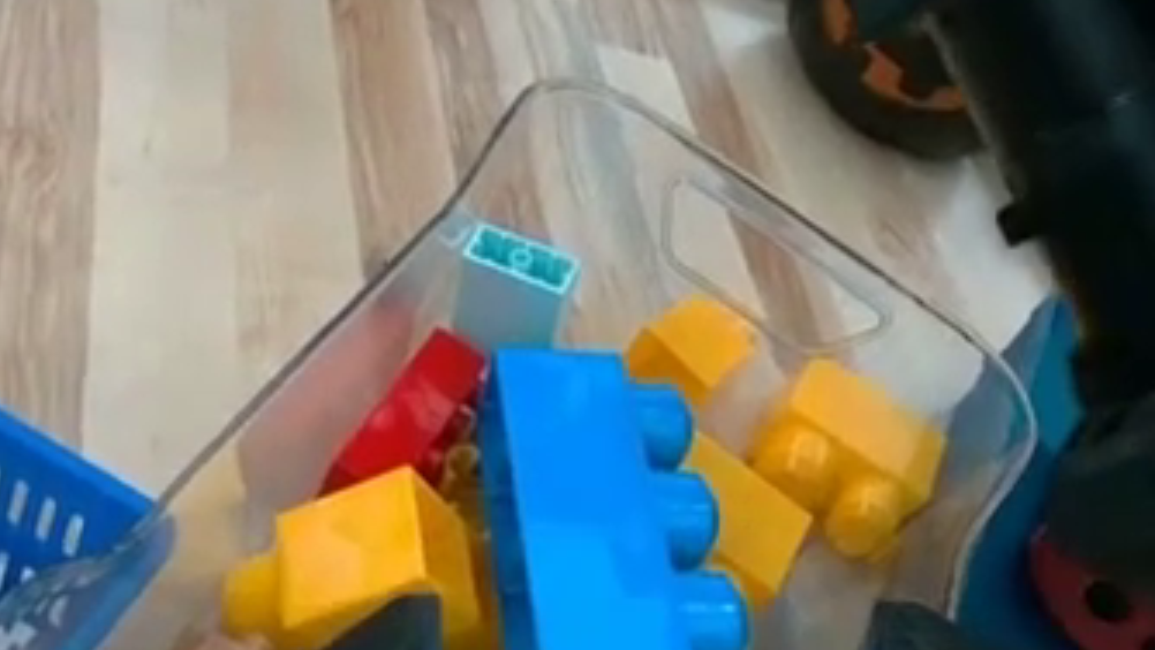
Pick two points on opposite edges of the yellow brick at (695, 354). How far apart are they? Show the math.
Physical size ≈ 3.0 cm
Opposite edges: (657, 320), (721, 378)
Size in the image = √((721 - 657)² + (378 - 320)²) = 86 px
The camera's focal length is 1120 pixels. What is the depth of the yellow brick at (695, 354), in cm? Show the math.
Distance from the camera = focal length × physical size / size in the image = 1120 × 3.0 / 86 = 39.1 cm
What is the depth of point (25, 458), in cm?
23.9
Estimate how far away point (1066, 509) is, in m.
0.235
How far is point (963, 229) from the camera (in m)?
0.593
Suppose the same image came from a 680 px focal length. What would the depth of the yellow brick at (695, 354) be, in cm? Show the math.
Distance from the camera = focal length × physical size / size in the image = 680 × 3.0 / 86 = 23.7 cm
